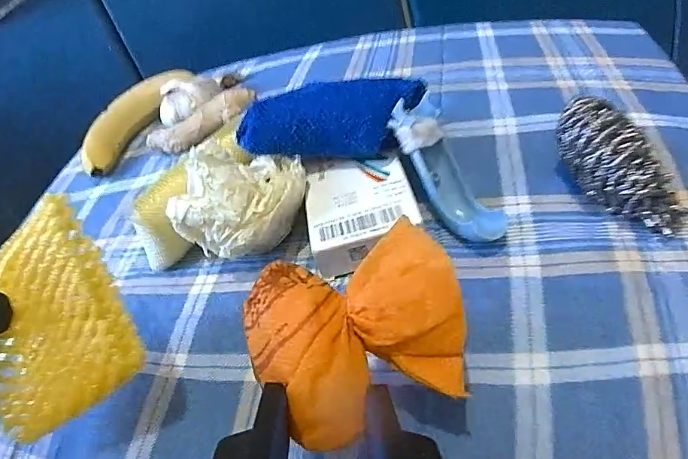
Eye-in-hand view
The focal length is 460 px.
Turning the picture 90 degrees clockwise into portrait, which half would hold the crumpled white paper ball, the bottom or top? top
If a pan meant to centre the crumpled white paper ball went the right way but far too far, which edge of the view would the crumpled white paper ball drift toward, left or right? right
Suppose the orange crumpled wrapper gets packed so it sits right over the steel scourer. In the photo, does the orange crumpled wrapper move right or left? right
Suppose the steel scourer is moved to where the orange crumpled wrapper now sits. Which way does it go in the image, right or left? left
